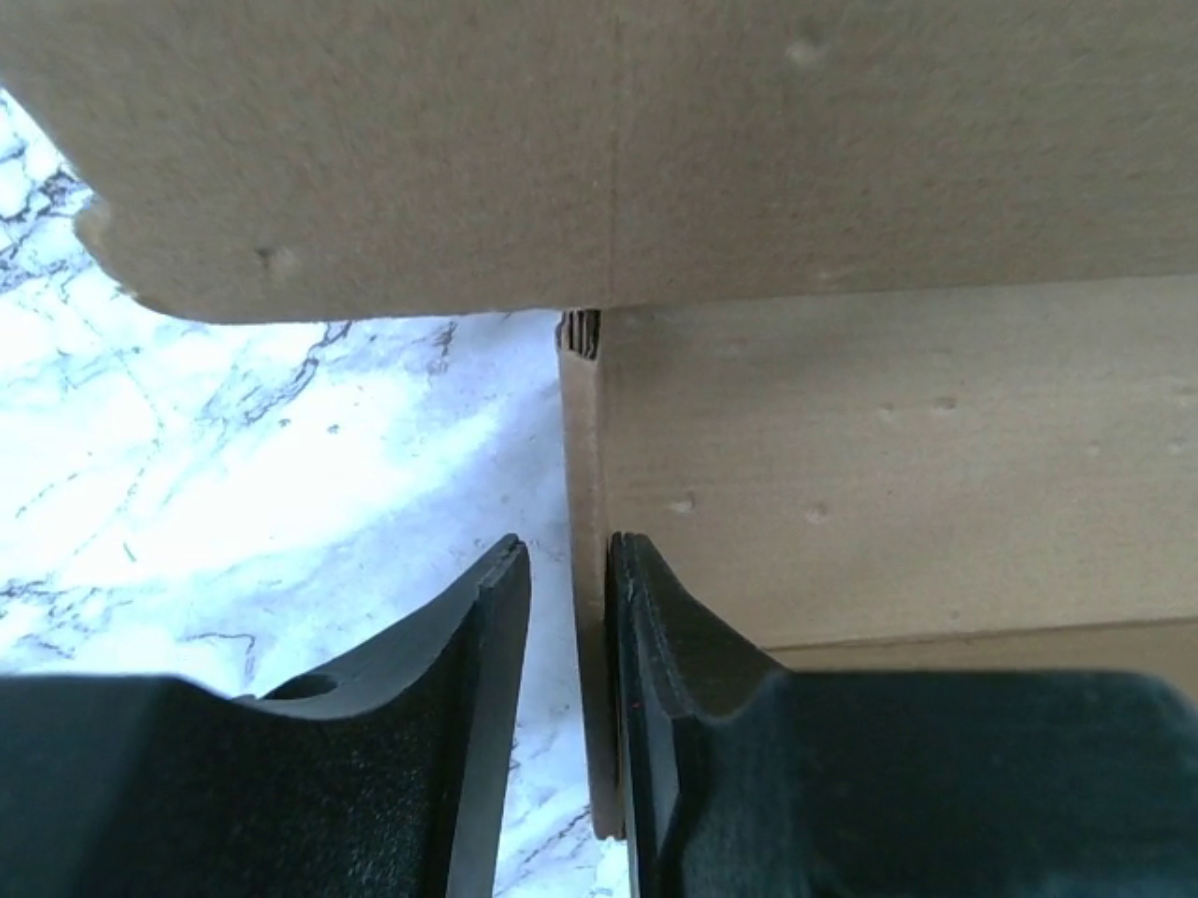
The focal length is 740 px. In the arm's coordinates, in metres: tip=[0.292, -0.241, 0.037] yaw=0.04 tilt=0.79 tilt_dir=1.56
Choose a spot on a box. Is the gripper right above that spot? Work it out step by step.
Box: pixel (908, 457)
Spot straight below the gripper: (569, 530)
Offset right in the picture ≈ 0.079 m
Offset up in the picture ≈ 0.017 m
Picture right, in the arm's axes = (cos(yaw), sin(yaw)) = (cos(0.04), sin(0.04)) = (0.999, 0.040)
Picture up, in the arm's axes = (-sin(yaw), cos(yaw)) = (-0.040, 0.999)
Move = offset right · picture right + offset up · picture up = 0.079 · (0.999, 0.040) + 0.017 · (-0.040, 0.999) = (0.078, 0.020) m
New position = tip + move = (0.292, -0.241) + (0.078, 0.020) = (0.370, -0.221) m
Distance to move = √(0.078² + 0.020²) = 0.081 m
Lined up (within 0.02 m)? 0.081 ≥ 0.02, so no
